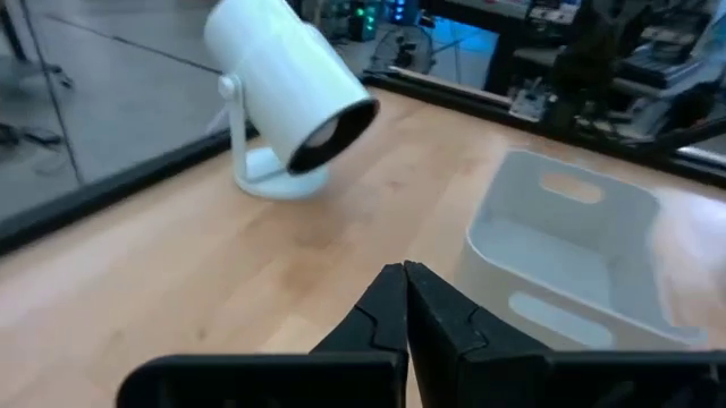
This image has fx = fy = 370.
- Give the depth of the tray @ (545, 257) relative to the camera. (in centimetres) Number only.
= 36.0
- Please report the distance between the lens and the surface at (558, 223). (in centimetres) Number only.
= 38.1
- What distance is there between the tray @ (545, 257) and the surface at (129, 18) in centimetres? Number only.
= 522.7
- Is the surface at (331, 251) more in the foreground than the surface at (83, 113)? Yes or no?
= Yes.
- Can you see whether the surface at (43, 302) or the surface at (402, 173) is farther from the camera?
= surface at (402, 173)
